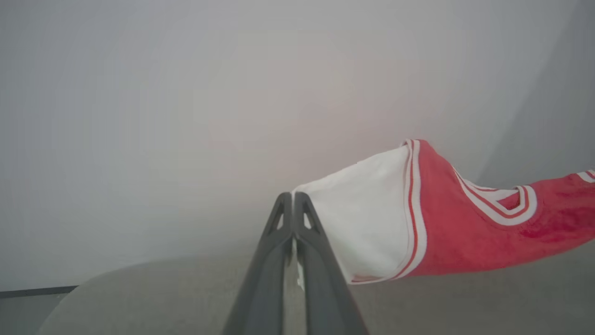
Q: i need the depth for pixel (230, 271)
A: 4 cm
B: 8 cm
C: 16 cm
D: 32 cm
A: D
Q: In three-dimensional space, how far apart are pixel (216, 265) and pixel (234, 274)? Measure in cm. No need to be exact.
A: 3 cm
Q: Pixel (161, 317) vs pixel (216, 265): is the first one farther from the camera?
A: No
B: Yes
A: A
Q: How far back from the lens is pixel (88, 298)?
A: 61 cm
B: 29 cm
A: B
Q: From the camera, how far is pixel (234, 274)?
A: 31 cm
B: 51 cm
A: A
